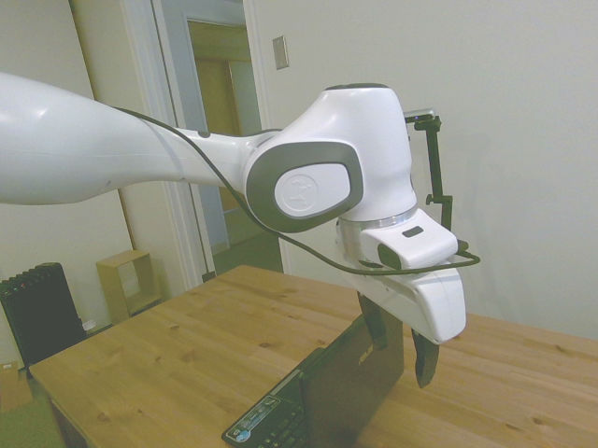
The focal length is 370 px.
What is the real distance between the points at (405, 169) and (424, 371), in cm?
23.0
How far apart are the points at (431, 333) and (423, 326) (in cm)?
1.1
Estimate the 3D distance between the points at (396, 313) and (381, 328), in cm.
10.2
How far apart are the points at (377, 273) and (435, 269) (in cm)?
8.5
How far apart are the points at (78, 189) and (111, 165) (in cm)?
3.8
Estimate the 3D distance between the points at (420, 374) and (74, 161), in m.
0.411
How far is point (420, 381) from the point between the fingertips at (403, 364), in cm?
5.1
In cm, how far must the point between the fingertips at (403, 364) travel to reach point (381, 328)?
5.2
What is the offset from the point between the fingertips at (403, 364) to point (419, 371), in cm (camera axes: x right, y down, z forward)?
0.3, -1.3, -5.5
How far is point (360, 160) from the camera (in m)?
0.346
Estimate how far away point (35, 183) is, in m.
0.291
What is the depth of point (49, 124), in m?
0.285
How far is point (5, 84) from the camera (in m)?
0.282
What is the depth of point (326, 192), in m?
0.332
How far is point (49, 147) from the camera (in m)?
0.286
